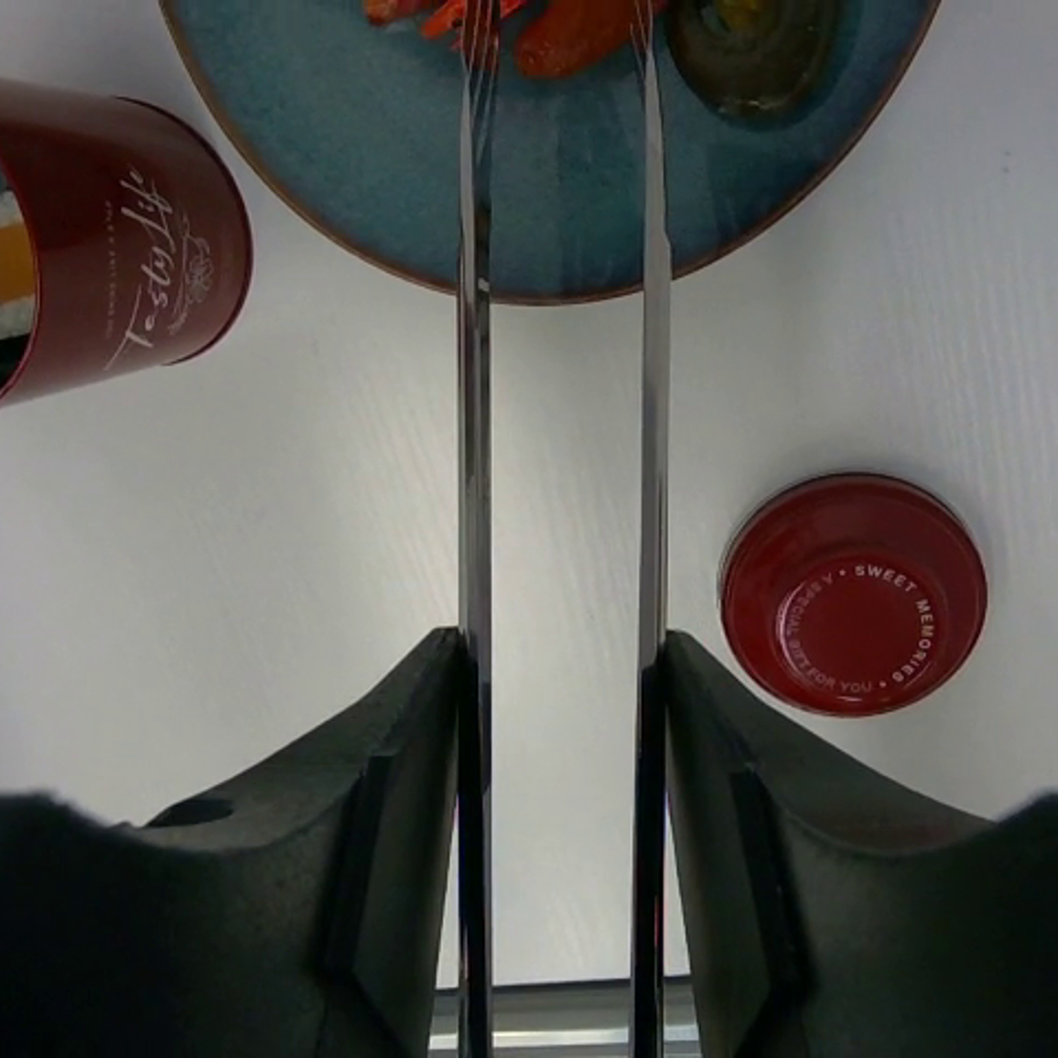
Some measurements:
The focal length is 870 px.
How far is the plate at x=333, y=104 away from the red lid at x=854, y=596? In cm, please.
21.3 centimeters
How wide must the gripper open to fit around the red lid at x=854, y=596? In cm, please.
8.3 centimeters
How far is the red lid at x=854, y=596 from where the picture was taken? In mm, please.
266 millimeters
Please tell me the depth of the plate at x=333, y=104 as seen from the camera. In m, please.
0.249 meters
